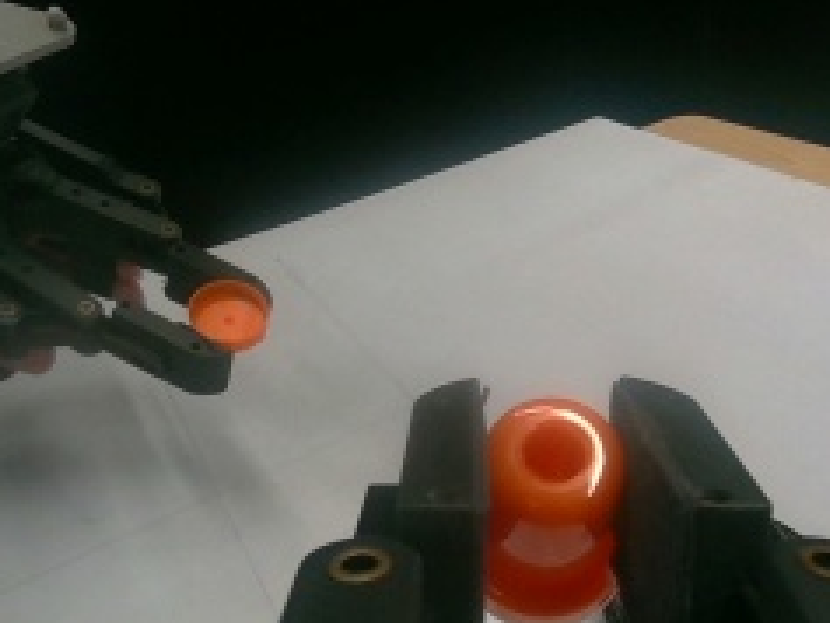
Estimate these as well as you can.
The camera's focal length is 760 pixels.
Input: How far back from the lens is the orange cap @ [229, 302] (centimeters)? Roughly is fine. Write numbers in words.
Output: Twenty-six centimetres.
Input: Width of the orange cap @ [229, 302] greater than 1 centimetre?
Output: Yes.
